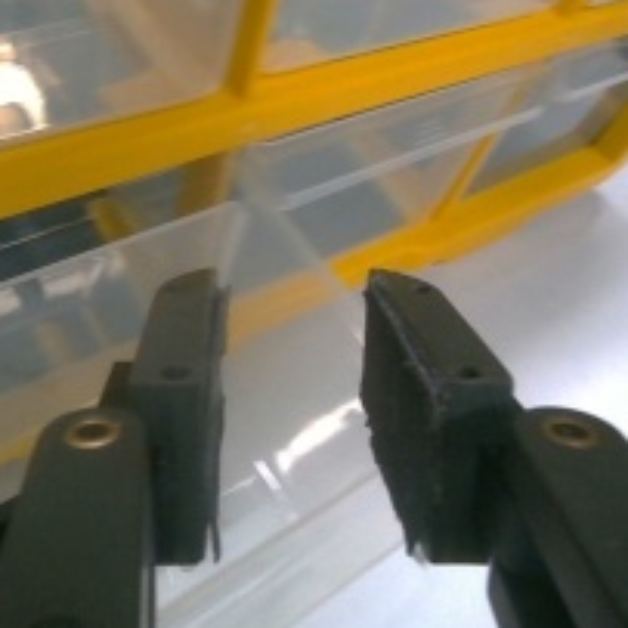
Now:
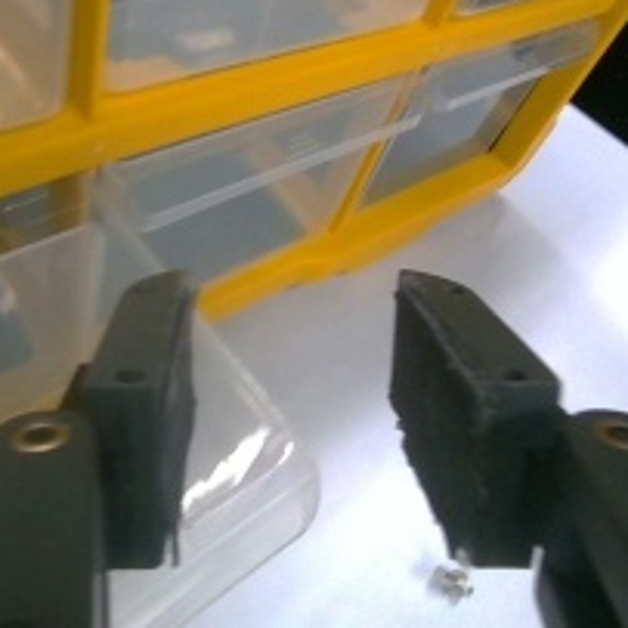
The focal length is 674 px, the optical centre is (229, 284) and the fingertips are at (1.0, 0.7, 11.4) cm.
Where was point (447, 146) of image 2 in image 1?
[548, 141]
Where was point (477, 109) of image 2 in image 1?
[584, 104]
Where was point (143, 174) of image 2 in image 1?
[285, 154]
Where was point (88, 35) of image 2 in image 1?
[256, 14]
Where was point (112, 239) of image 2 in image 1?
[254, 217]
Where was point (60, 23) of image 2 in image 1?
[228, 1]
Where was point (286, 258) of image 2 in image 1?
[388, 245]
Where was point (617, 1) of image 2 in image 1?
out of view
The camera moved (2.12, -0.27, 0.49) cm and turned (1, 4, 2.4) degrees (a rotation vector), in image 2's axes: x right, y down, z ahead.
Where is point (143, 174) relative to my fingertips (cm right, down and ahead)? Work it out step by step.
Same point in image 1: (285, 154)
Lens distortion: small
Corrected for the turn = (285, 154) rotated by (-1, -4, -2.4) degrees = (233, 165)
Parallax in x = 233 − 143 = 90 px
Pixels from centre = 233 − 229 = 4 px
Depth = (focal length × move right − pixels from centre × move ahead) / parallax = (674 × 2.12 − 4 × 0.49) / 90 = (1428.88 − 1.96) / 90 = 1426.92 / 90 = 15.9 cm
Right of the camera = (x − centre x) × depth / focal length = (143 − 229) × 15.9 / 674 = -2.0 cm
Down from the camera = (y − centre y) × depth / focal length = (174 − 284) × 15.9 / 674 = -2.6 cm
From the fingertips = (right, down, depth) − fingertips = (-2.0, -2.6, 15.9) − (1.0, 0.7, 11.4) = (-3.0, -3.3, 4.5) cm
If I closed now, would that point be between the fingertips? no
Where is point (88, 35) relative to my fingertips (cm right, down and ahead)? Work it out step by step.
Same point in image 1: (256, 14)
Lens distortion: small
Corrected for the turn = (256, 14) rotated by (-1, -4, -2.4) degrees = (198, 28)
Parallax in x = 198 − 88 = 110 px
Pixels from centre = 198 − 229 = -31 px
Depth = (focal length × move right − pixels from centre × move ahead) / parallax = (674 × 2.12 − (-31) × 0.49) / 110 = (1428.88 − (-15.19)) / 110 = 1444.07 / 110 = 13.1 cm
Right of the camera = (x − centre x) × depth / focal length = (88 − 229) × 13.1 / 674 = -2.7 cm
Down from the camera = (y − centre y) × depth / focal length = (35 − 284) × 13.1 / 674 = -4.8 cm
From the fingertips = (right, down, depth) − fingertips = (-2.7, -4.8, 13.1) − (1.0, 0.7, 11.4) = (-3.7, -5.5, 1.7) cm
If I closed now, would that point be between the fingertips? no
